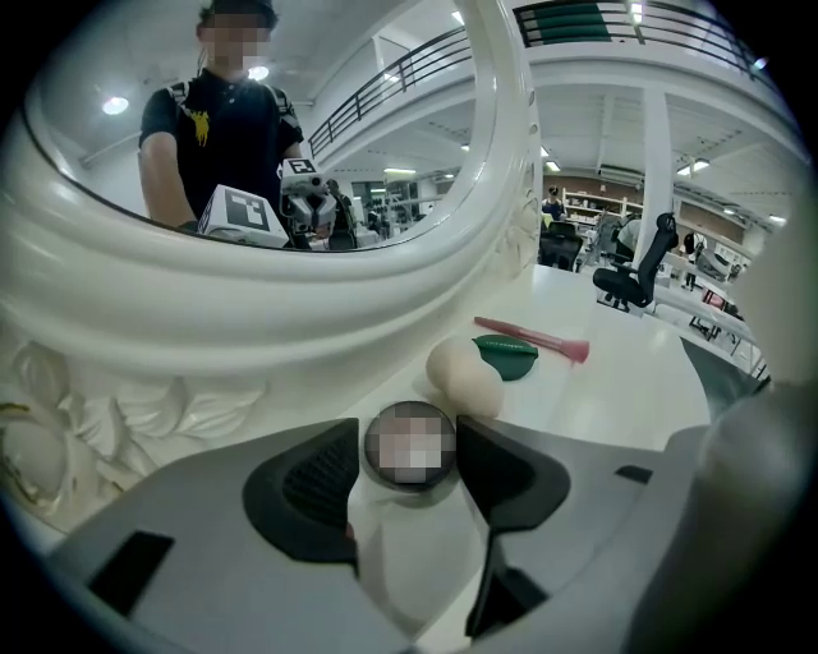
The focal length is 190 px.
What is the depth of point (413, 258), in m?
0.108
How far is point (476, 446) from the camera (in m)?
0.071
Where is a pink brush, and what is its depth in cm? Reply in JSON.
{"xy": [529, 336], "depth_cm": 16.4}
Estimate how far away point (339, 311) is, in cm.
8.1
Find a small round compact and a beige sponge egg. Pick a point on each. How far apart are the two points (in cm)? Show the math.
Small round compact: pixel (409, 446), depth ≈ 8.3 cm
Beige sponge egg: pixel (464, 373), depth ≈ 10.7 cm
Gap in the image plane ≈ 4.4 cm
Depth gap = 10.7 - 8.3 = 2.4 cm
Straight-line distance = sqrt(gap in the image plane^2 + depth gap^2) = sqrt(4.4^2 + 2.4^2) = 5.0 cm
